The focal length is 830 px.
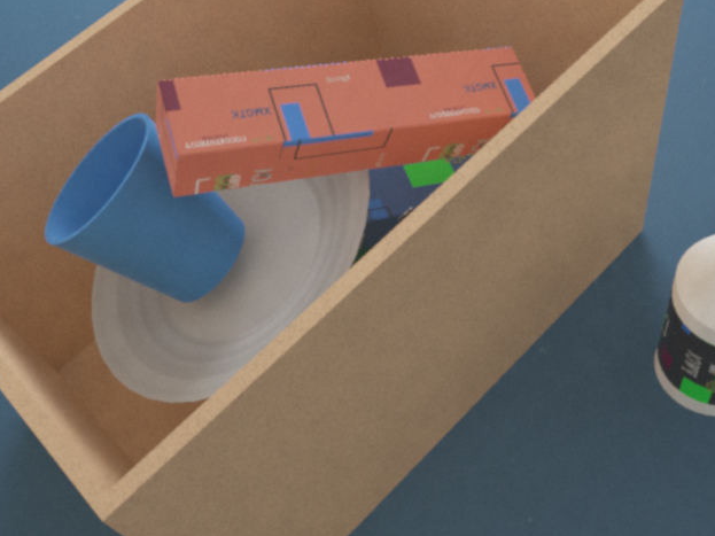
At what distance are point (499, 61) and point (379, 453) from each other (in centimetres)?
23.3

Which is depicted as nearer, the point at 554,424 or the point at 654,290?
the point at 554,424

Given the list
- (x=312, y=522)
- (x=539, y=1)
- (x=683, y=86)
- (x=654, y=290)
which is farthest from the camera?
(x=683, y=86)

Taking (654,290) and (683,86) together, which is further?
(683,86)

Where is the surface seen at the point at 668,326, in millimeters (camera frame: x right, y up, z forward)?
(184, -35, 497)

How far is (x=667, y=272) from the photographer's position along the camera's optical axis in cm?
58.7

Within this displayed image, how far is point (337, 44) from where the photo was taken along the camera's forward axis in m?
0.65

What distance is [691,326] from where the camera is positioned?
464 mm

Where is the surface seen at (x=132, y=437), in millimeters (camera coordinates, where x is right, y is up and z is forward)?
(-159, -120, 585)

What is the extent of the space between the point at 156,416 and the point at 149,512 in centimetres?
25.5

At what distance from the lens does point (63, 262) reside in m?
0.57

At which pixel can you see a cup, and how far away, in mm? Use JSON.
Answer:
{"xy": [144, 217], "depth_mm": 428}

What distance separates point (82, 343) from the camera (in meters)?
0.63

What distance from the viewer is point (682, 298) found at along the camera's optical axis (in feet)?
1.51

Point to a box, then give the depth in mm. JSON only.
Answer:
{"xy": [334, 117], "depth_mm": 412}

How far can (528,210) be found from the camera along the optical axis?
447 millimetres

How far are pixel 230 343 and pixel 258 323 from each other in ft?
0.07

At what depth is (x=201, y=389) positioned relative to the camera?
44.1 centimetres

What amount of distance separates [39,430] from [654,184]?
0.47 metres
